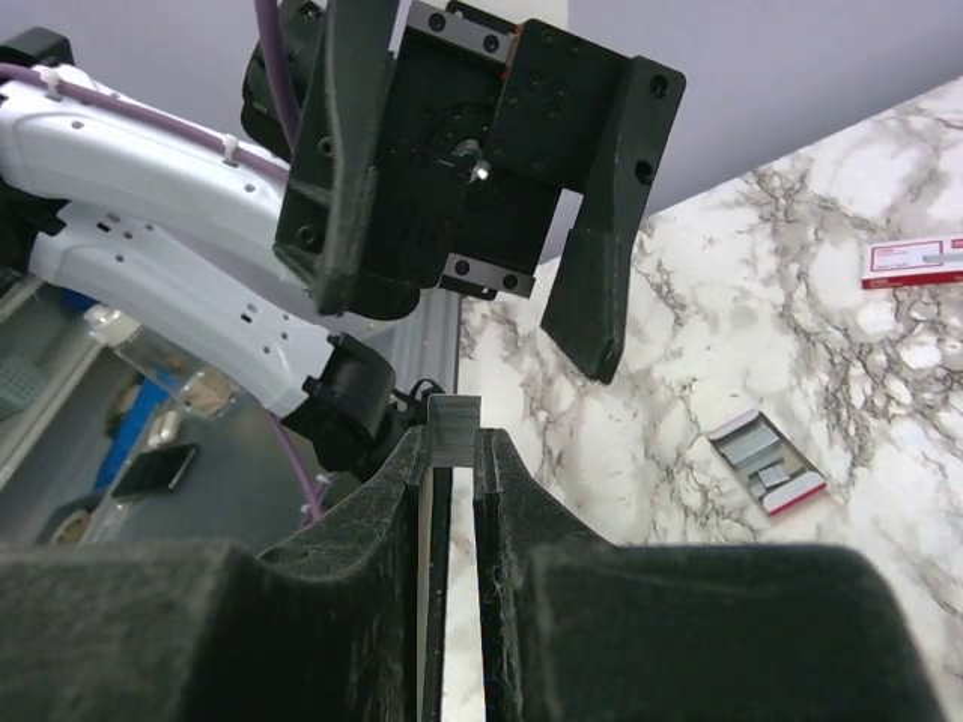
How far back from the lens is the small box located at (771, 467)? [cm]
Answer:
Roughly 37.7 centimeters
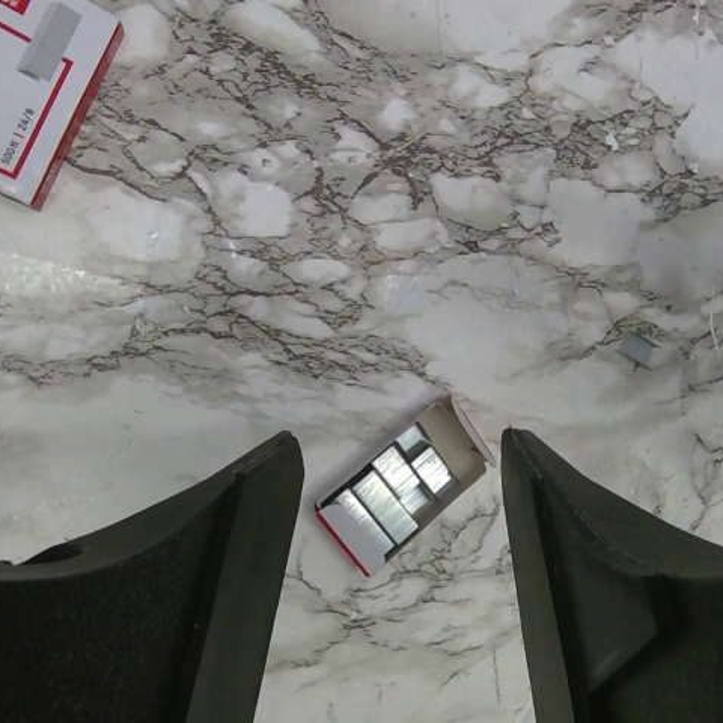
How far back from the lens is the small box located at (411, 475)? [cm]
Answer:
Roughly 25.3 centimeters
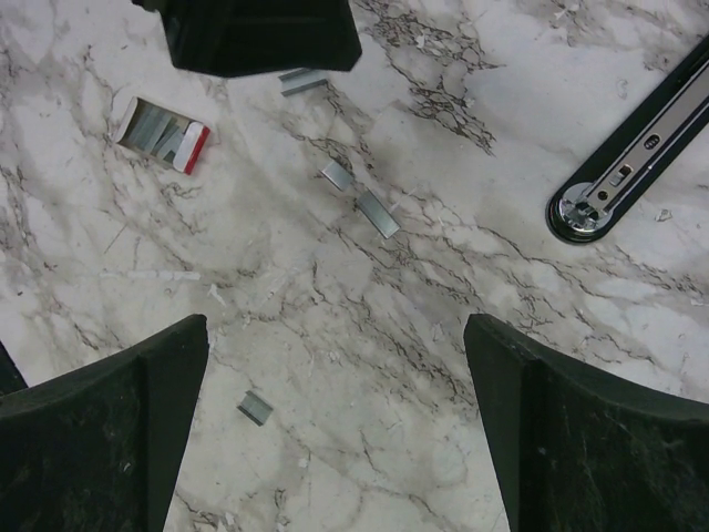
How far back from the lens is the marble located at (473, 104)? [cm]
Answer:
Roughly 27.7 centimeters
